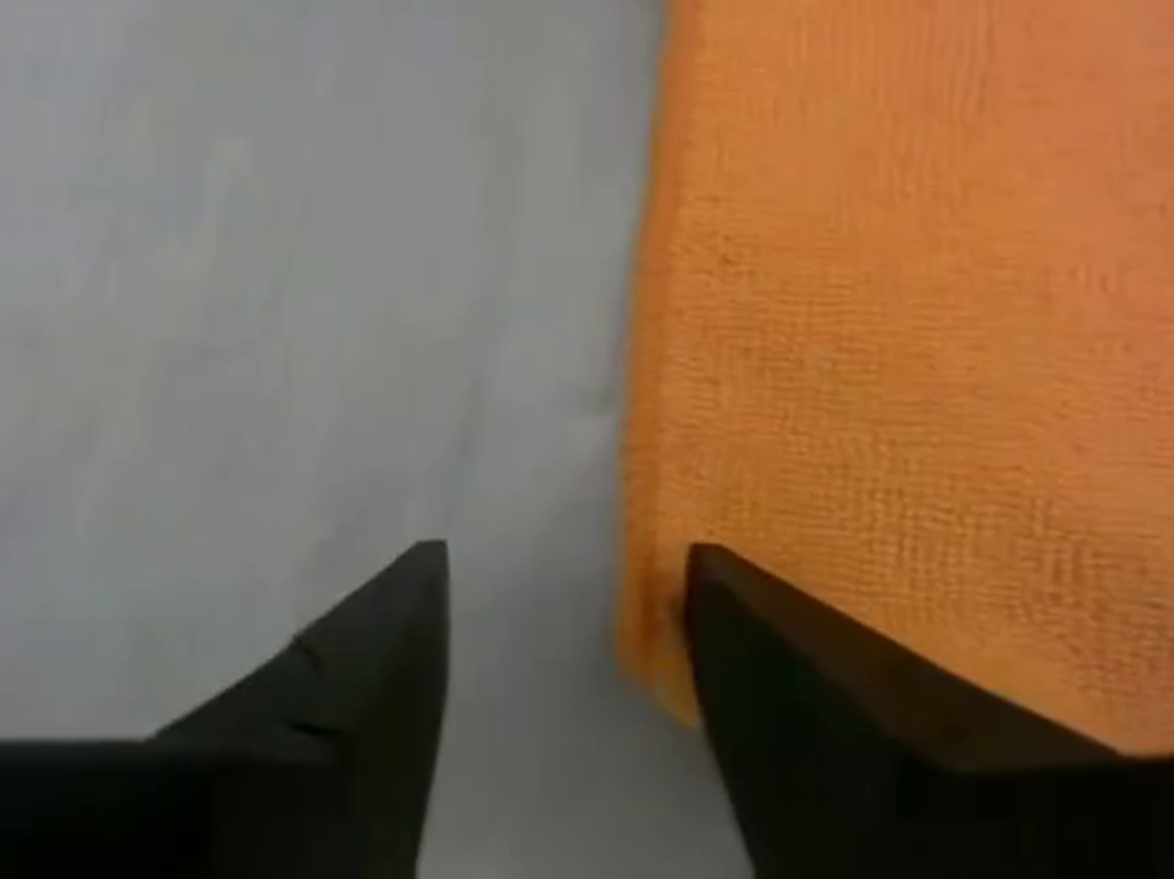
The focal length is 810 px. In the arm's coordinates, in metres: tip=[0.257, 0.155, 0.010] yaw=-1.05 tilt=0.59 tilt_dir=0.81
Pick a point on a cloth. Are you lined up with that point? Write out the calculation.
Cloth: at (964, 351)
Where the gripper would land: (588, 573)
Offset right in the image ~ 0.056 m
Offset up in the image ~ 0.031 m
Image right, in the arm's axes = (cos(yaw), sin(yaw)) = (cos(-1.05), sin(-1.05)) = (0.498, -0.867)
Image up, in the arm's axes = (-sin(yaw), cos(yaw)) = (0.867, 0.498)
Move = offset right * image right + offset up * image up = 0.056 * (0.498, -0.867) + 0.031 * (0.867, 0.498) = (0.055, -0.033) m
New position = tip + move = (0.257, 0.155) + (0.055, -0.033) = (0.312, 0.122) m
Distance to move = sqrt(0.055**2 + (-0.033)**2) = 0.064 m
Lined up (within 0.02 m)? 0.064 >= 0.02, so no
